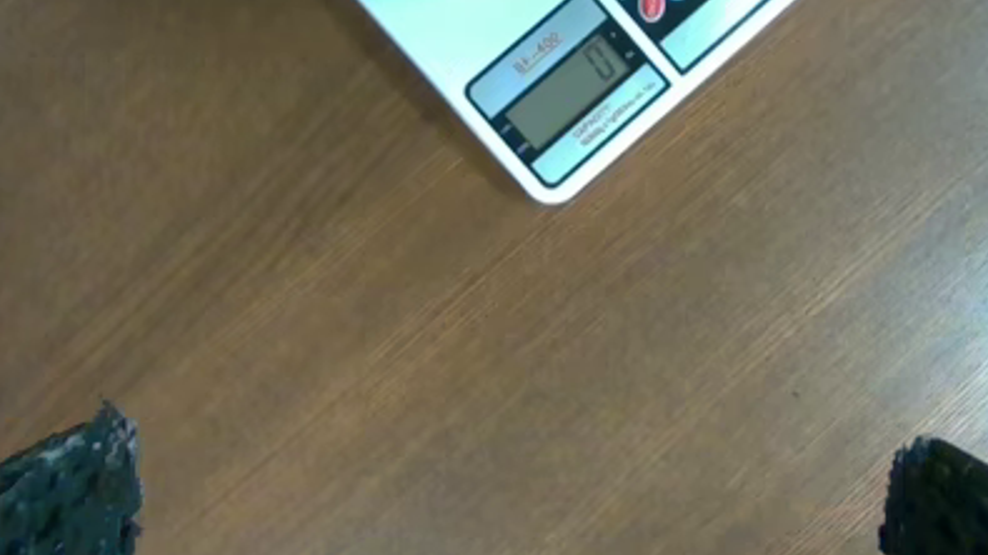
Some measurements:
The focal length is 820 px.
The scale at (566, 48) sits 0.34 m from the camera.
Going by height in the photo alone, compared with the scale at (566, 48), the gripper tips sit lower.
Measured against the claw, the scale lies right.
